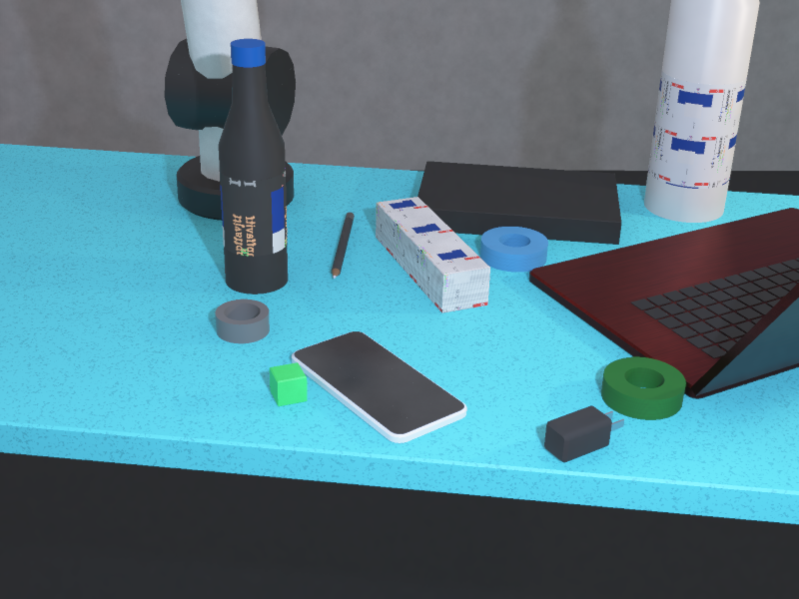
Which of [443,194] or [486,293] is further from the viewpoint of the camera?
[443,194]

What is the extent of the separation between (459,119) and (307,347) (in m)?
2.951

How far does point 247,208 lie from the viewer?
103.7cm

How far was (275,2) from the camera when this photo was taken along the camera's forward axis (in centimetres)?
362.5

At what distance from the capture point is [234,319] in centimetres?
99.5

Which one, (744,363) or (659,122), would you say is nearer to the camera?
(744,363)

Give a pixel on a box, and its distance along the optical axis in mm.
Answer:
(524,201), 1224 mm

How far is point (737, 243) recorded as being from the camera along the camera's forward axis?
1.177m

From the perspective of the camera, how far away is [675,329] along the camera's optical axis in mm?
1011

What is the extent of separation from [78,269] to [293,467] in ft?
1.222

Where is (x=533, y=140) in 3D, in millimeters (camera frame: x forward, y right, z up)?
(3894, 456, 541)

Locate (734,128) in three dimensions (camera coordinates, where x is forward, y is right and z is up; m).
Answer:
(1.215, 0.355, 0.181)

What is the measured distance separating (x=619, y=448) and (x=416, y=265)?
306 mm

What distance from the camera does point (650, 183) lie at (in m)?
1.265

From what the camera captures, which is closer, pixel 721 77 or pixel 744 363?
pixel 744 363

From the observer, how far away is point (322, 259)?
1148 millimetres

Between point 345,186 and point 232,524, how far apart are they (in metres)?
1.120

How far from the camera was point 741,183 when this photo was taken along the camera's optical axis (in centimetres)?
388.8
